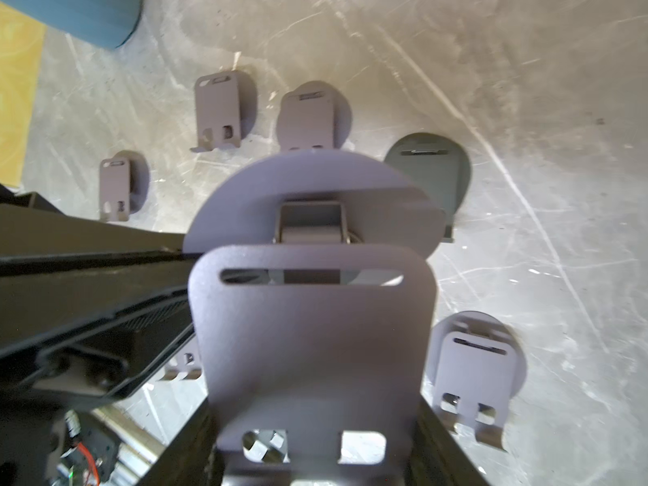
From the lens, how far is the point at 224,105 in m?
0.31

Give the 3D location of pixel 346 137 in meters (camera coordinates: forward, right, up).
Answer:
(0.295, 0.024, 0.105)

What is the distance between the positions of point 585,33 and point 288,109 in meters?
0.27

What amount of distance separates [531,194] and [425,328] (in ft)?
0.83

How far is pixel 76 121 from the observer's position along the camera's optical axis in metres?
0.40

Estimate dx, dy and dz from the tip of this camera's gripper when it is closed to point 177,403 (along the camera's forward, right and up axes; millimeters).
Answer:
(261, -193, -151)

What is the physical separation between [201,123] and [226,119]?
0.03 m

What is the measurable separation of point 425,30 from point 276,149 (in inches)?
7.28

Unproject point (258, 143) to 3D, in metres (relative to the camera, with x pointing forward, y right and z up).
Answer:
(0.322, -0.078, 0.110)

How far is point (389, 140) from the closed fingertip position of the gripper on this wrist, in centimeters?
25.1

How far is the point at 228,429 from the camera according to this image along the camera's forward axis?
7.5 cm

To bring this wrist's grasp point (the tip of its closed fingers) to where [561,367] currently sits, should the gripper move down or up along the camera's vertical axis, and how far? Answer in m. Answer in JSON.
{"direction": "down", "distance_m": 0.049}

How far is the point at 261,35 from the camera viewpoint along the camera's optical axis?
12.64 inches

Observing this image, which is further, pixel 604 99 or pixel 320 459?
pixel 604 99

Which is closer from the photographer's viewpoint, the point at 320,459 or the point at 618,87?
the point at 320,459

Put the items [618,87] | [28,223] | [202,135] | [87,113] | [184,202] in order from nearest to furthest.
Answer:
1. [28,223]
2. [618,87]
3. [202,135]
4. [184,202]
5. [87,113]

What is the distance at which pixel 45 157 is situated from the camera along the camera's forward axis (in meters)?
0.42

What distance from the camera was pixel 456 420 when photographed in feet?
0.88

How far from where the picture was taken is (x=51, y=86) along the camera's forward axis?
41.7 centimetres

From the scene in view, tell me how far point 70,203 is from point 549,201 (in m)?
0.61

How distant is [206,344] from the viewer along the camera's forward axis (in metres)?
0.07

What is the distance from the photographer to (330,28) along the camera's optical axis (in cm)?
30.0

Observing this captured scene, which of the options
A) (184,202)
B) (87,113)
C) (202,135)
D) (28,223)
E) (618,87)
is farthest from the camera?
(87,113)

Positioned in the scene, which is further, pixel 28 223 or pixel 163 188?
pixel 163 188

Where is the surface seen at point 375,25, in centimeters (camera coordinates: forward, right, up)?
(28.8, 5.2, 21.0)

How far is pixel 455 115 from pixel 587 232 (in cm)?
14.5

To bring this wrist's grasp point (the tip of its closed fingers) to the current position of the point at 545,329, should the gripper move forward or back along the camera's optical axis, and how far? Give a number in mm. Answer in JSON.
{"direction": "forward", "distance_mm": 157}
